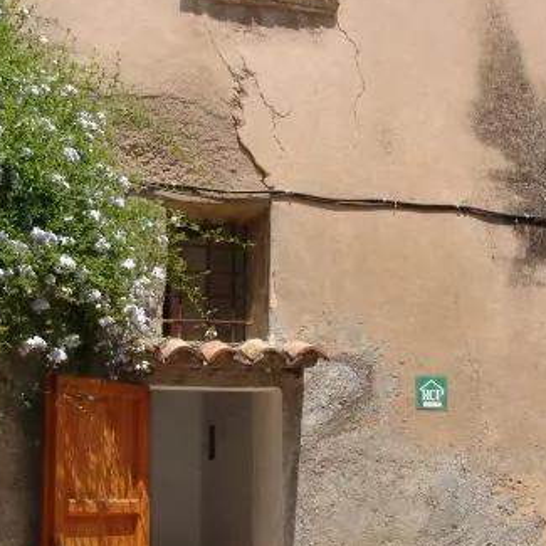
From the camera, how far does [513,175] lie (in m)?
9.58

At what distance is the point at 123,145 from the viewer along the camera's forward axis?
27.9 ft

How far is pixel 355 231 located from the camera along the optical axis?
8.91 meters

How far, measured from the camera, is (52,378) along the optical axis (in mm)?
7624

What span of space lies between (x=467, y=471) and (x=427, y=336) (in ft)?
3.35

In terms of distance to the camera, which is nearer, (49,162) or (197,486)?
(49,162)

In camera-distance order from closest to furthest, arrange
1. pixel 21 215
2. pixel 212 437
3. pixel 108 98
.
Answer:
pixel 21 215 → pixel 108 98 → pixel 212 437

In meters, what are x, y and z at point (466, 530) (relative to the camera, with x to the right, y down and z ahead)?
(1.40, 1.86, 8.78)

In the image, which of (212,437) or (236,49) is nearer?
(236,49)

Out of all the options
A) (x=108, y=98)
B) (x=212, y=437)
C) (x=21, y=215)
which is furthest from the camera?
(x=212, y=437)

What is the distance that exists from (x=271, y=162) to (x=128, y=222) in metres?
1.46

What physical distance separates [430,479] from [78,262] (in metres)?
3.18

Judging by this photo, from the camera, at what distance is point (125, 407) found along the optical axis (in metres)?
8.01

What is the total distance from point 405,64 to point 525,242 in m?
1.71

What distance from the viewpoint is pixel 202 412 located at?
37.5 feet

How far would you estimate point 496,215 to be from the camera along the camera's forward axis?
937 cm

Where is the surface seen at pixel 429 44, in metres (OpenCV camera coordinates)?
(1.26, -1.84, 9.48)

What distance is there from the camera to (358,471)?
8571 millimetres

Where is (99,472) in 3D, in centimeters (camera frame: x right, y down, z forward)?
(-111, 128, 782)

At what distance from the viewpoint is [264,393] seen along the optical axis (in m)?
9.17

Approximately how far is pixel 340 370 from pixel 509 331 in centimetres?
152

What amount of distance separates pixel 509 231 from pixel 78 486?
3.94m
